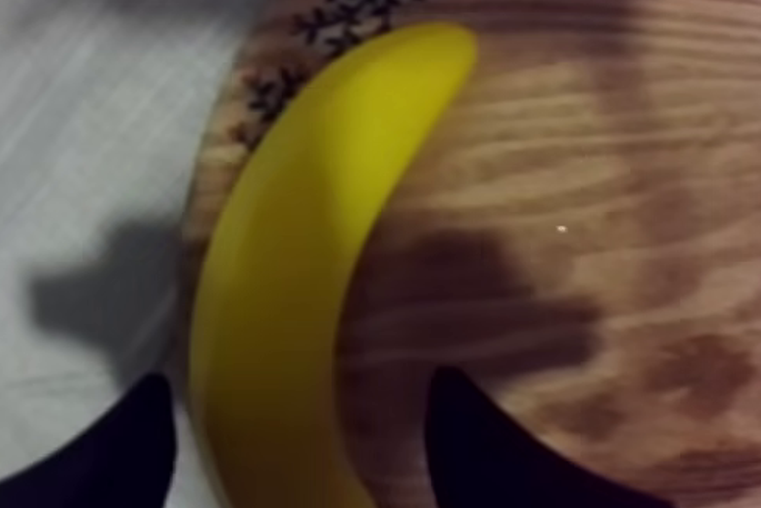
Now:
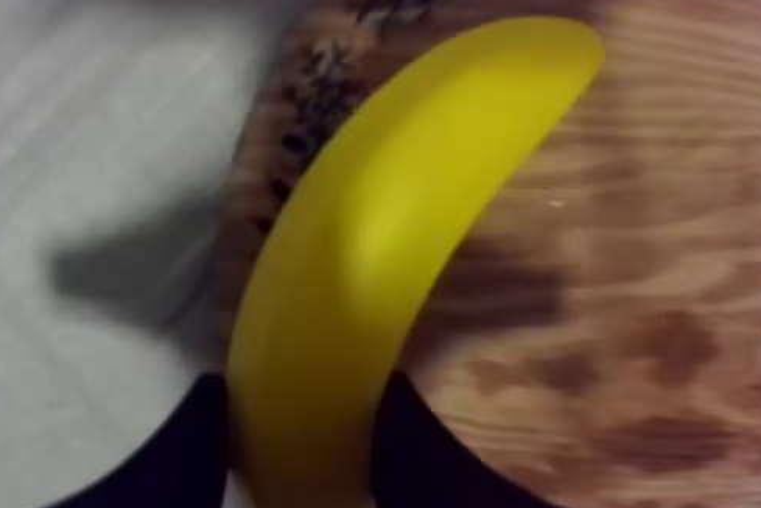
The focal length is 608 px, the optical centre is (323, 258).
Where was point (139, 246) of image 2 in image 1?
[100, 313]
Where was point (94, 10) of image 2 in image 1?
[29, 57]
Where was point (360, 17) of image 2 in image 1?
[310, 37]
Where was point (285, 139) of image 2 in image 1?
hidden
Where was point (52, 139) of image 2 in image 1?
[0, 202]
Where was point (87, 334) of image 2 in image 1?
[59, 407]
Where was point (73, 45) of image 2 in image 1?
[12, 99]
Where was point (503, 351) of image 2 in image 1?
[513, 399]
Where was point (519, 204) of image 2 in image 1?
[518, 234]
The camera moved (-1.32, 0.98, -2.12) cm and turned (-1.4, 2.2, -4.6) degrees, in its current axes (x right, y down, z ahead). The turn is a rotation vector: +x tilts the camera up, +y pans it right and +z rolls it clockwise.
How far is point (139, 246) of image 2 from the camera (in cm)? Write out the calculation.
In image 1: (100, 313)
Lens distortion: too large to triangulate
Depth by eye ~ 18.3 cm
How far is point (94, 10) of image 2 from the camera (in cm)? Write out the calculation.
In image 1: (29, 57)
Lens distortion: too large to triangulate
Depth by eye ~ 16.9 cm
